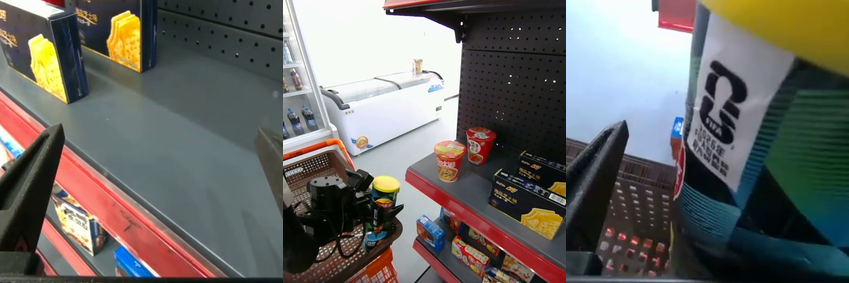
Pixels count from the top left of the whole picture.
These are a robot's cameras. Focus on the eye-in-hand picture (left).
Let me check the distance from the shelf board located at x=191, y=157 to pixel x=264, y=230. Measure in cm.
about 9.7cm

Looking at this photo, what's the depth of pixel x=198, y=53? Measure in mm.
about 456mm

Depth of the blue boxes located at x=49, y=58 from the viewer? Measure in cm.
about 31.9cm

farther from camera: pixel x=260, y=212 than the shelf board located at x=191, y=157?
no

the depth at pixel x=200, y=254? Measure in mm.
about 202mm

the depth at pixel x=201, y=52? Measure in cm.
about 49.3cm

